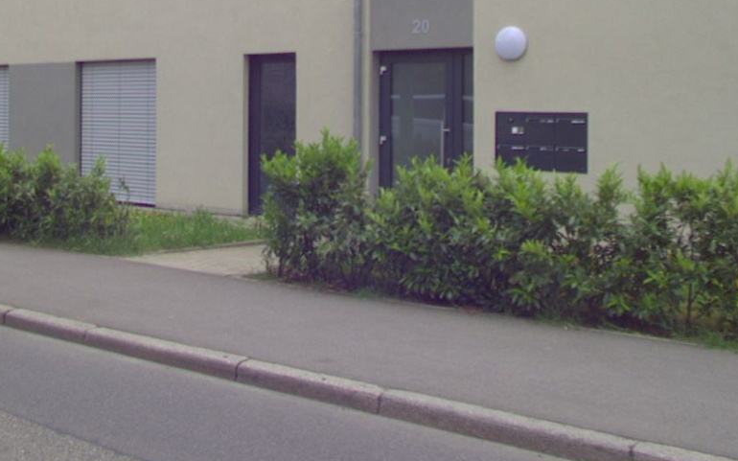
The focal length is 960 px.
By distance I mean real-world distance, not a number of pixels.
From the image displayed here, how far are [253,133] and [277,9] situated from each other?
190 centimetres

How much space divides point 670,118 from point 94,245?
21.3ft

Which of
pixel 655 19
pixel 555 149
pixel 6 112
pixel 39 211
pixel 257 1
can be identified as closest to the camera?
pixel 39 211

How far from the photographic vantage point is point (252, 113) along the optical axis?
47.7 ft

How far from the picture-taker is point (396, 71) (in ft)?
43.3

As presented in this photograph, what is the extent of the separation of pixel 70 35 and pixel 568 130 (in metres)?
9.19

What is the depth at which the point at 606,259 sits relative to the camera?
6.97 metres

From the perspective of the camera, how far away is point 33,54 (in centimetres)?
1698

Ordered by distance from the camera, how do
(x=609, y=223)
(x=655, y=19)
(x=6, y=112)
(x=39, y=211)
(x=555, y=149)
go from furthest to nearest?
(x=6, y=112)
(x=555, y=149)
(x=655, y=19)
(x=39, y=211)
(x=609, y=223)

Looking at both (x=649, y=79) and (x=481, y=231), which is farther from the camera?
(x=649, y=79)

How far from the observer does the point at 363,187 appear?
27.9 ft

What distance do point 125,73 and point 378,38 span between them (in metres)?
5.16

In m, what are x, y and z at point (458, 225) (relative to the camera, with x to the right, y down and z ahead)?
(0.65, -0.05, 7.48)

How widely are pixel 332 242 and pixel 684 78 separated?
513cm

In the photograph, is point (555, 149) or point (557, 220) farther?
point (555, 149)

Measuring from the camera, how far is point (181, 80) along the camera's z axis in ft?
49.2

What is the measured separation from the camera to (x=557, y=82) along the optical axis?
467 inches

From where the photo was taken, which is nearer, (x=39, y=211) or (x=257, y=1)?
(x=39, y=211)

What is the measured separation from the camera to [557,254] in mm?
6976

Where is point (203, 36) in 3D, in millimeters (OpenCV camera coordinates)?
(-2580, -2930, 14681)

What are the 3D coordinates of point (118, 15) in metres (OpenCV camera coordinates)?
(-4.25, -3.53, 15.69)

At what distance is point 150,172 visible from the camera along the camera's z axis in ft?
51.6

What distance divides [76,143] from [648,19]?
391 inches
